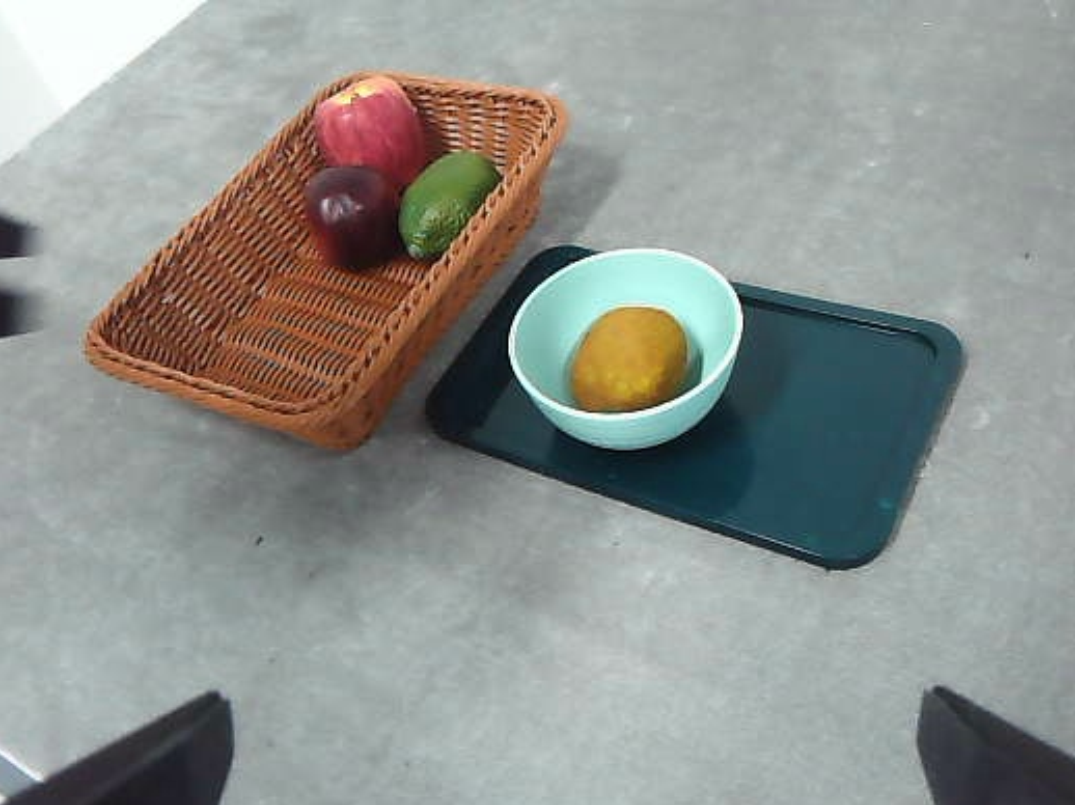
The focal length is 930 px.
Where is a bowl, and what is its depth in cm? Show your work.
Position in the image: (623, 424)
Edges: (507, 349), (737, 349)
Apparent span = 737 − 507 = 230 px
Real span ≈ 11.5 cm
Distance = focal length × real span / apparent span = 930 × 11.5 / 230 = 46.5 cm
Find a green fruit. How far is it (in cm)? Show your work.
Position in the image: (445, 202)
Edges: (405, 247), (479, 152)
Apparent span = √((479 − 405)² + (247 − 152)²) = 120 px
Real span ≈ 7.5 cm
Distance = focal length × real span / apparent span = 930 × 7.5 / 120 = 58.1 cm
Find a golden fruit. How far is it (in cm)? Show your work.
Position in the image: (627, 357)
Edges: (573, 358), (687, 358)
Apparent span = 687 − 573 = 114 px
Real span ≈ 5.9 cm
Distance = focal length × real span / apparent span = 930 × 5.9 / 114 = 48.1 cm
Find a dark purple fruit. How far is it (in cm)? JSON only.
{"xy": [349, 210], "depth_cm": 56.7}
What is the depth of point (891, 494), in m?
0.45
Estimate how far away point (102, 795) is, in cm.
9.5
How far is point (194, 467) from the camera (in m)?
0.55
